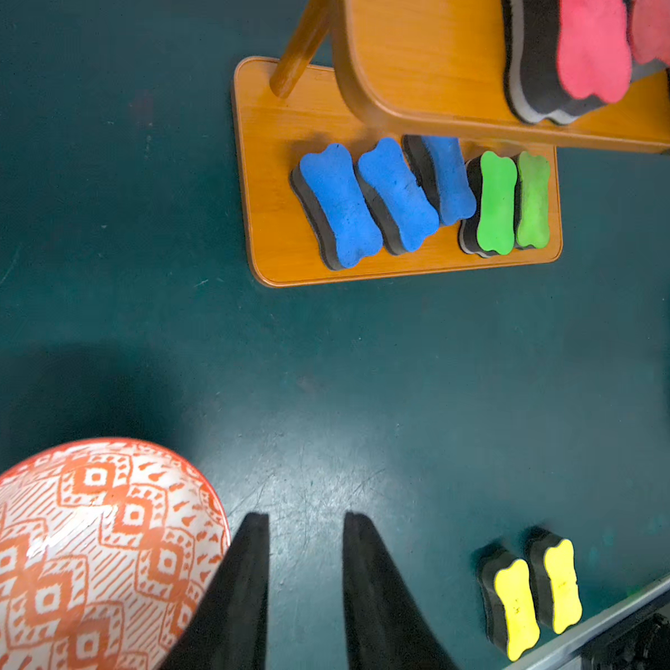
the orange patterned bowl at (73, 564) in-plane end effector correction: 12 cm left, then 10 cm down.
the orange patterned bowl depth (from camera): 19 cm.
